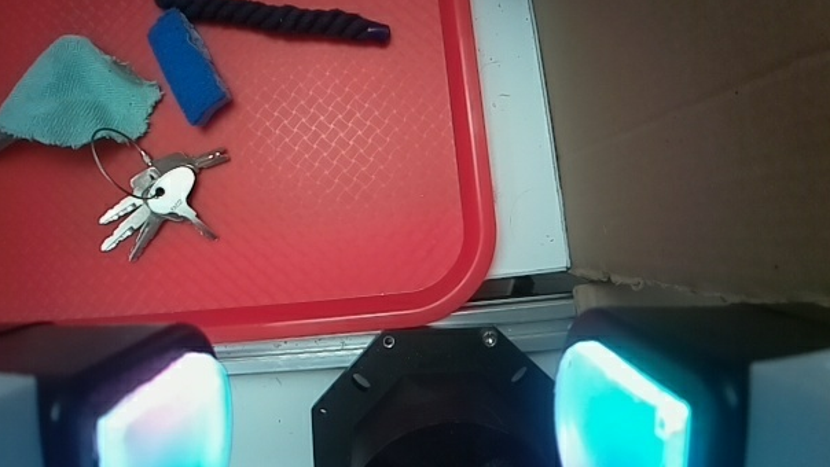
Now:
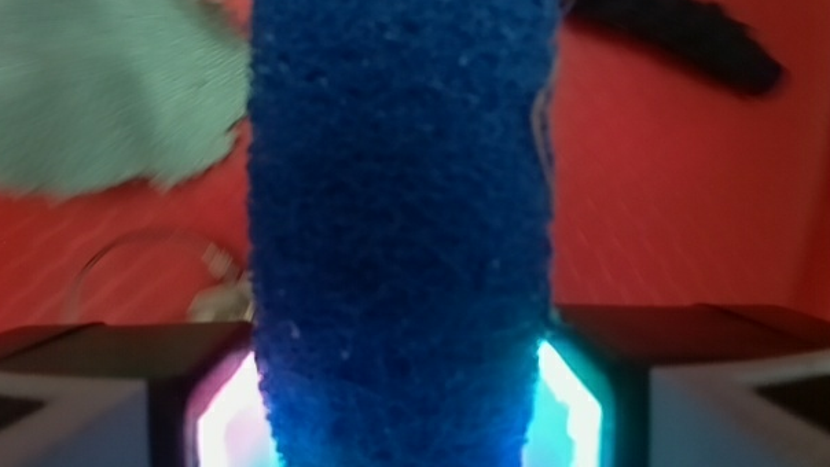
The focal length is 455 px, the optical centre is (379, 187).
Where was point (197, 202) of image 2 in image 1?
[139, 164]
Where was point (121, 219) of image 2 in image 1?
[103, 182]
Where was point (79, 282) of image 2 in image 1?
[83, 222]
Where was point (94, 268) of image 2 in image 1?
[91, 213]
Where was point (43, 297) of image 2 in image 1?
[65, 236]
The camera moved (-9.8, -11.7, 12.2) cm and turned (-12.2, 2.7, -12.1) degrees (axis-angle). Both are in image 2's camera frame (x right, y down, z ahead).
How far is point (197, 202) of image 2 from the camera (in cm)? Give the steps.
Match in image 1: (139, 164)
Lens distortion: small
With the camera's turn undone = (139, 164) rotated by (12.2, -2.7, 12.1) degrees = (120, 6)
Parallax in y = 6 − 202 = -196 px
Pixels from centre = 6 − 187 = -181 px
Depth = (focal length × move down − pixels from centre × move ahead) / parallax = (455 × (-11.7) − (-181) × 12.2) / (-196) = (-5323.5 − (-2208.2)) / (-196) = -3115.3 / (-196) = 15.9 cm
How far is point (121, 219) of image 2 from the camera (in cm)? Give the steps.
Match in image 1: (103, 182)
Lens distortion: small
With the camera's turn undone = (103, 182) rotated by (12.2, -2.7, 12.1) degrees = (79, 17)
Parallax in y = 17 − 219 = -202 px
Pixels from centre = 17 − 187 = -170 px
Depth = (focal length × move down − pixels from centre × move ahead) / parallax = (455 × (-11.7) − (-170) × 12.2) / (-202) = (-5323.5 − (-2074)) / (-202) = -3249.5 / (-202) = 16.1 cm
